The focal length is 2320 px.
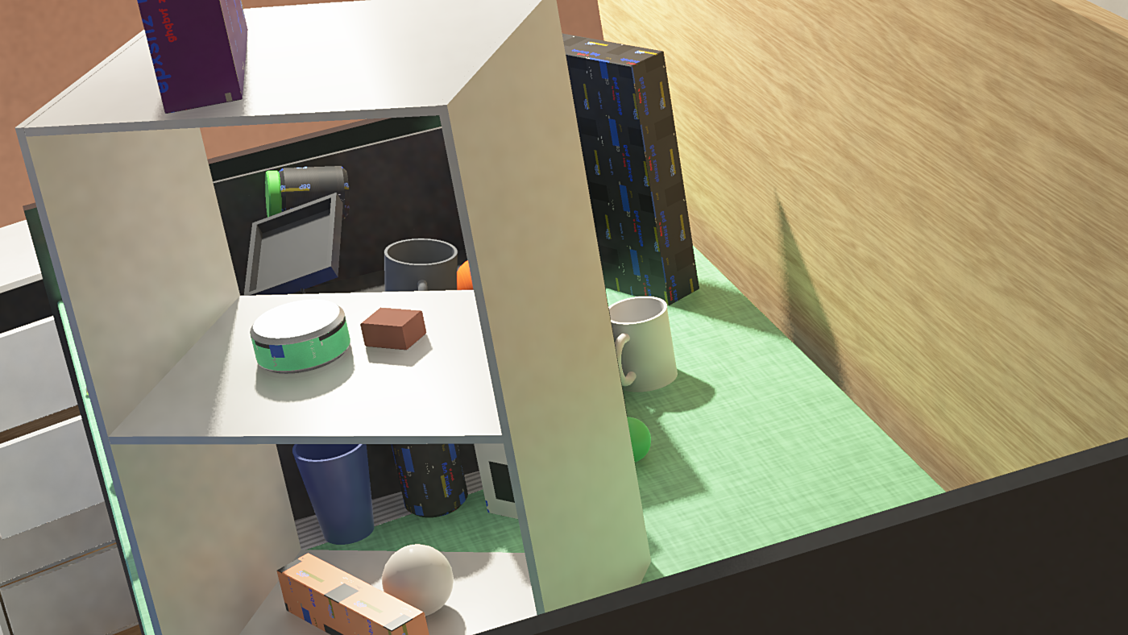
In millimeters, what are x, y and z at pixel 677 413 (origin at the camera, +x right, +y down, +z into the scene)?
(121, 103, 2476)

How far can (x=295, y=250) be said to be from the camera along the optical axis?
2.739 m

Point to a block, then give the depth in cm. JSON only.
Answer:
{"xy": [393, 328], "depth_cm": 202.8}

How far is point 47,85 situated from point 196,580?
3337mm

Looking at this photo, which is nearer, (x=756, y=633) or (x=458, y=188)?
(x=756, y=633)

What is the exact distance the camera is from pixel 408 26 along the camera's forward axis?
1.938 m

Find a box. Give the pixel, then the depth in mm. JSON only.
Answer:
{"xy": [344, 602], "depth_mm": 2124}

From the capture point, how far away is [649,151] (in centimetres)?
265.4

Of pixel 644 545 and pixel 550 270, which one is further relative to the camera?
pixel 644 545

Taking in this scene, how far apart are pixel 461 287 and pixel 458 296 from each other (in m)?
0.618

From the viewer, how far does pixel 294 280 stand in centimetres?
266.9

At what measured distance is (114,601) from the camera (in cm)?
376.5

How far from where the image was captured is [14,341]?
3.390 meters

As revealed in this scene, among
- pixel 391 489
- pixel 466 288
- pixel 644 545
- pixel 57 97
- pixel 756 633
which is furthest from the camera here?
pixel 466 288

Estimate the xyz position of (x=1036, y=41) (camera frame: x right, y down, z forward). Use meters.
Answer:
(0.377, -0.220, 1.852)

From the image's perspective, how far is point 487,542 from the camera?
7.517 ft

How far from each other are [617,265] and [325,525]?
23.63 inches

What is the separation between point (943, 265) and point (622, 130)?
59.2 centimetres

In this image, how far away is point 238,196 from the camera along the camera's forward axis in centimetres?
287.9
